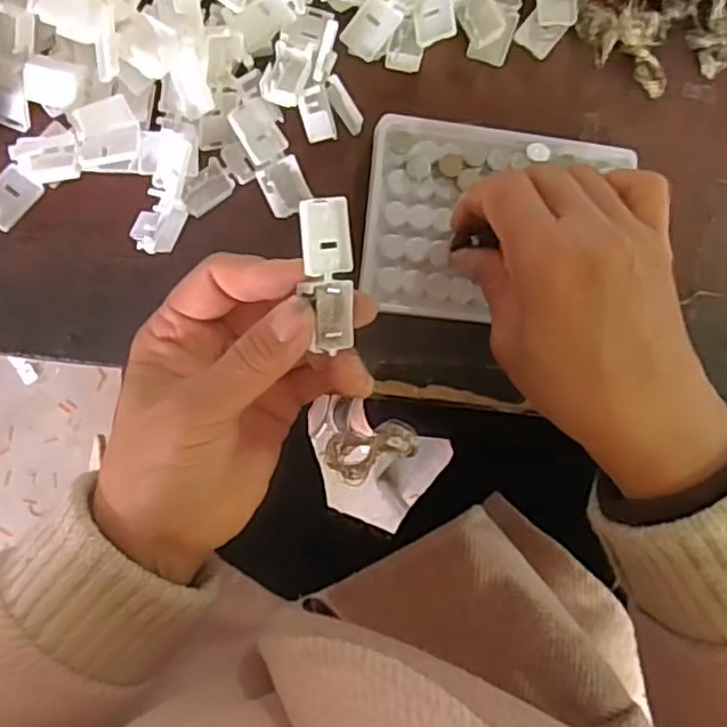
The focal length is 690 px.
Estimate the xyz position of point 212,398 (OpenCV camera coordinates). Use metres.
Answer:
(-0.054, 0.012, 0.245)

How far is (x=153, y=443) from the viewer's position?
0.826ft

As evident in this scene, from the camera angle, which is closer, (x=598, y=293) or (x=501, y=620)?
(x=598, y=293)

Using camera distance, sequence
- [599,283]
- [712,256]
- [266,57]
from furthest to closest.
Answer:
[712,256] > [266,57] > [599,283]

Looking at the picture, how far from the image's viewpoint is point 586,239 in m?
0.26

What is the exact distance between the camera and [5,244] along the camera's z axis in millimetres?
308

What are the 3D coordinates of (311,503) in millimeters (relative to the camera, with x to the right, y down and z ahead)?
(-46, 118, 595)

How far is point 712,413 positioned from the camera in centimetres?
27.0

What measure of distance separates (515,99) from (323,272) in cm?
18.0

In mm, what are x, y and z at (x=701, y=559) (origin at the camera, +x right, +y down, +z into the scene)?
(118, 68, 257)

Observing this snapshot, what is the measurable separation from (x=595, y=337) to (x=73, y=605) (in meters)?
0.22

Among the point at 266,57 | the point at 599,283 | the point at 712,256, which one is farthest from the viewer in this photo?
the point at 712,256

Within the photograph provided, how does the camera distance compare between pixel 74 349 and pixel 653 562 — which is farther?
pixel 74 349

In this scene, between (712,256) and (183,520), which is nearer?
(183,520)

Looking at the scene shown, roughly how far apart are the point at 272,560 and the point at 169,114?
395mm

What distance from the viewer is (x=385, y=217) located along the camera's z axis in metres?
0.33

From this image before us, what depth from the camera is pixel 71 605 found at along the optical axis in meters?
0.26

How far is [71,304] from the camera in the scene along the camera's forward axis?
0.32 meters

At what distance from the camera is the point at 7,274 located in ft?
1.02

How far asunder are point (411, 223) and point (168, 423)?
0.503 feet

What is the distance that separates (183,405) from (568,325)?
143 mm

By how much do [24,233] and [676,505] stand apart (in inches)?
11.61

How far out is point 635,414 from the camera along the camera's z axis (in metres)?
0.26
